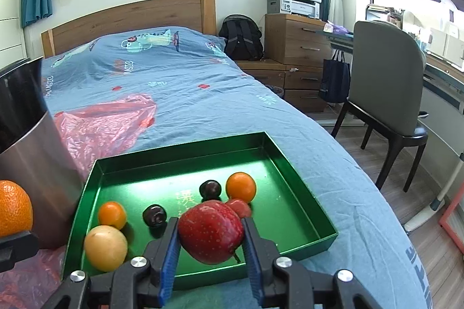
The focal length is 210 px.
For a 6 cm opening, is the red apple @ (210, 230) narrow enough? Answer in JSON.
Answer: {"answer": true}
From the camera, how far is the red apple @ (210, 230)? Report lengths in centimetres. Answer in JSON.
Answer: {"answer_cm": 9.8}
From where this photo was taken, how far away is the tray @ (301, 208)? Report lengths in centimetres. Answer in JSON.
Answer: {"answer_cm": 25.1}
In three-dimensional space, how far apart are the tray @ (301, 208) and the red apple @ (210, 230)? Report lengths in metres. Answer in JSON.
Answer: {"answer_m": 0.194}
